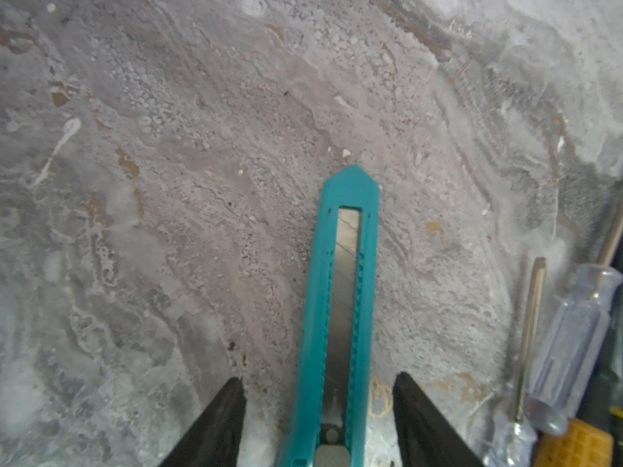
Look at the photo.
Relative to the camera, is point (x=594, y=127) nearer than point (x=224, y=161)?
No
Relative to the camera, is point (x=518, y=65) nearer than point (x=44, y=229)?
No
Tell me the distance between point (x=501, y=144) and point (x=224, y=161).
13.0cm
